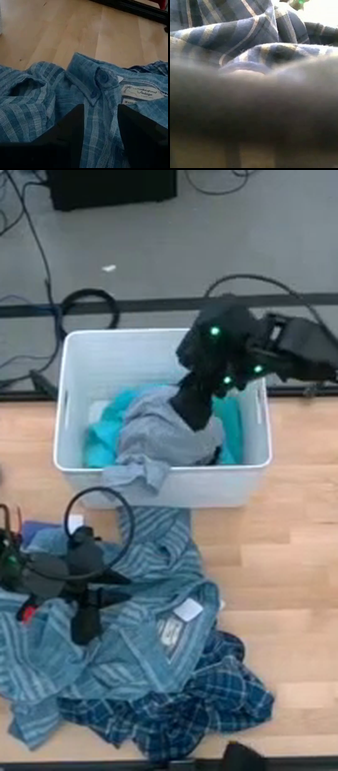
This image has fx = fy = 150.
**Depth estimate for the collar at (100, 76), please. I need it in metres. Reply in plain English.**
Somewhere near 0.171 m.

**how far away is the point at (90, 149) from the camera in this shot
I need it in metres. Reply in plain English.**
Depth: 0.150 m.

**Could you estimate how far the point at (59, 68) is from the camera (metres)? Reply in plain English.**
0.255 m from the camera.

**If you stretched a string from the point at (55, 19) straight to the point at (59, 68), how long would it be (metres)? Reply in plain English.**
About 0.218 m.

